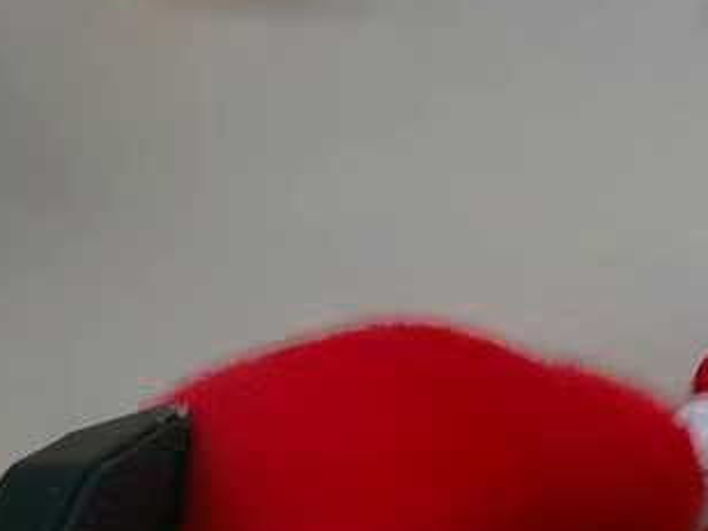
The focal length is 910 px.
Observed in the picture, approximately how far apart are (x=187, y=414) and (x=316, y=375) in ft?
0.047

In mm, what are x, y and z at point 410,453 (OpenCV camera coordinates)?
(6, 19, 92)

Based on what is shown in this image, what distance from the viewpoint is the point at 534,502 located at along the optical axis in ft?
0.299

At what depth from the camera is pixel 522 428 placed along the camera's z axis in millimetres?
95

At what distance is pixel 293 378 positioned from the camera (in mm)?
101

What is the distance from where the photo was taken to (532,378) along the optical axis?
0.100 metres

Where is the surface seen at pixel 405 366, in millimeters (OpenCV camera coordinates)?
(6, 11, 100)

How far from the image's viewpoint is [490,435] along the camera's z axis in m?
0.094

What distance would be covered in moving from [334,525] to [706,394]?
6.0cm

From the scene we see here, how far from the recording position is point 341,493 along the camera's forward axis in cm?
9.0

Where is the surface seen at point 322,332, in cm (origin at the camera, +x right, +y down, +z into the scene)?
(-0.5, 1.1, 14.4)

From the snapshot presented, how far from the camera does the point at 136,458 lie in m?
0.081

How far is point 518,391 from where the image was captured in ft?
0.322

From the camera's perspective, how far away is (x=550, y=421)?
96 millimetres
